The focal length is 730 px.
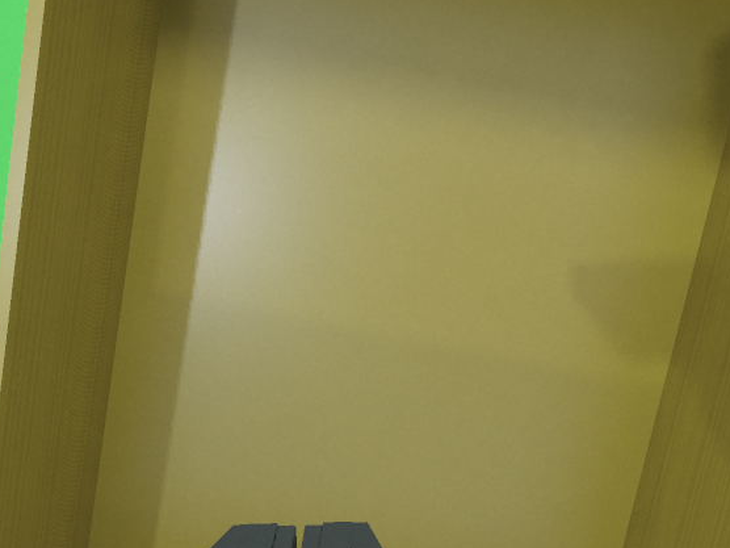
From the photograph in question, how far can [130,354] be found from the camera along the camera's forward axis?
0.270 metres

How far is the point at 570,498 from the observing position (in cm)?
26.9

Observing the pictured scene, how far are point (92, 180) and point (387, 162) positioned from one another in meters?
0.096

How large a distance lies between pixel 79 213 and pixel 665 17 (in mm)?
198

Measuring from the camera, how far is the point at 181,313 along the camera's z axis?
266 millimetres

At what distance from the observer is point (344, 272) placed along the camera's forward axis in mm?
261

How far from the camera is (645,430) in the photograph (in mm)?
264

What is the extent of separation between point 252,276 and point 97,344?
5.7cm

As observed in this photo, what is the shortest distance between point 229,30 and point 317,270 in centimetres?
8.7

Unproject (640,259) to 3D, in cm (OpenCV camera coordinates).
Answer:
(9.7, -0.5, 25.4)

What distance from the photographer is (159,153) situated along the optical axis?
258 mm

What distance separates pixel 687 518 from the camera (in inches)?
8.84

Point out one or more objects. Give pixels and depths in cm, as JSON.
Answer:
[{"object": "bin", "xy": [419, 251], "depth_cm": 25.8}]

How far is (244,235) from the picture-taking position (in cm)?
26.1

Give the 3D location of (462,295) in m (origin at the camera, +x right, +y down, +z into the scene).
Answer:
(0.035, 0.007, 0.260)
